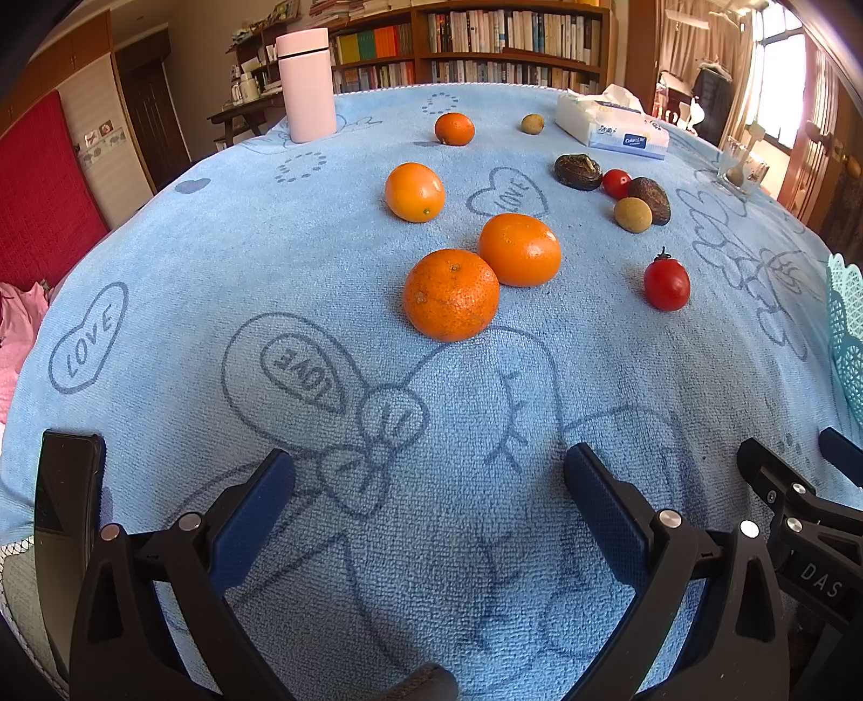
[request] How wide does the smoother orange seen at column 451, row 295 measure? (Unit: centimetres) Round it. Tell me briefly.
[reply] 4 centimetres wide.
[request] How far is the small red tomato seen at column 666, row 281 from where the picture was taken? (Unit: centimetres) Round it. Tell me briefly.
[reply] Maybe 13 centimetres.
